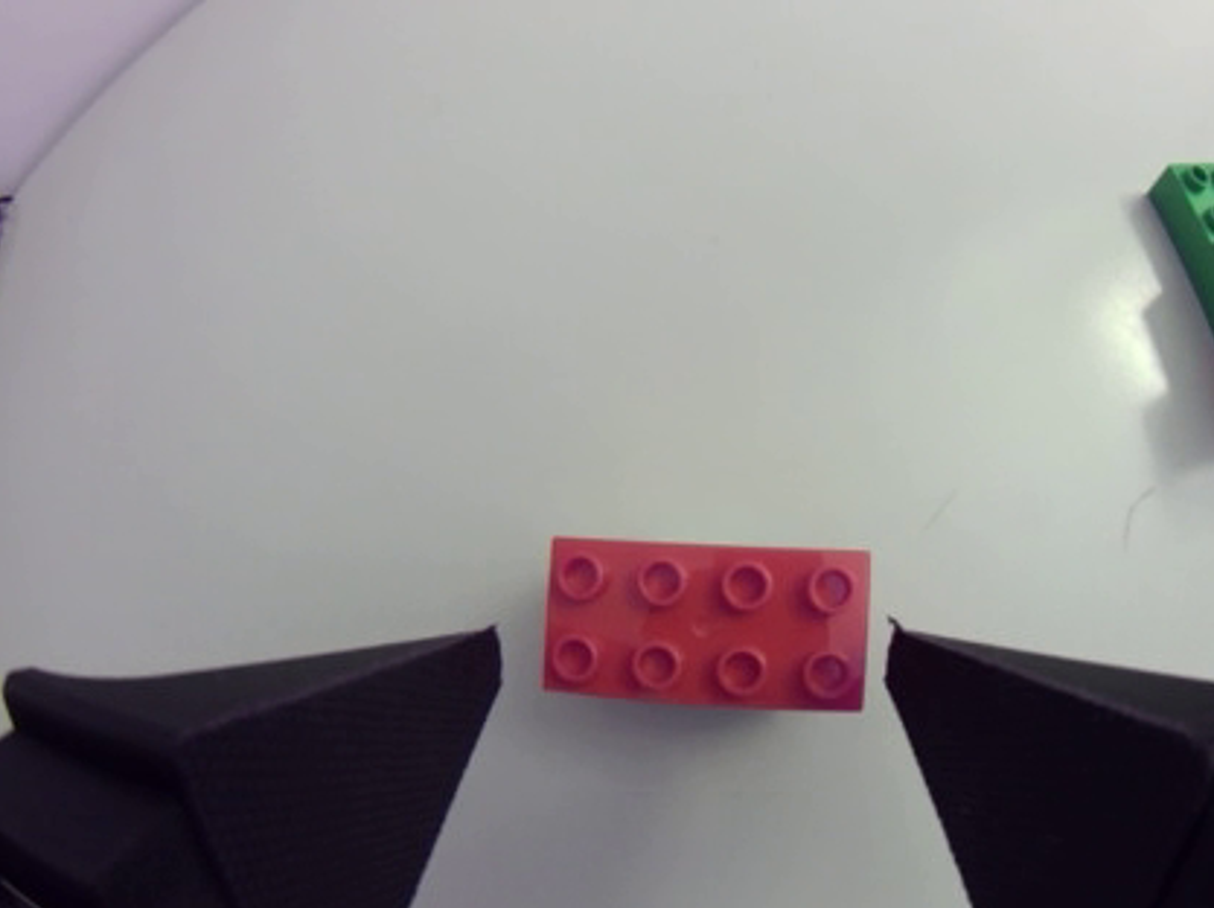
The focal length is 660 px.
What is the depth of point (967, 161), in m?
0.189
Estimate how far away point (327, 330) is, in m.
0.205
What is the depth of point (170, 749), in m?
0.039
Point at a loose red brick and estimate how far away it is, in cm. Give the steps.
Location: (705, 618)
Edges: (546, 617), (866, 633)
Size in pixels = √((866 - 546)² + (633 - 617)²) = 320 px
Actual size ≈ 6.3 cm
Depth = focal length · actual size / size in pixels = 660 · 6.3 / 320 = 13.0 cm
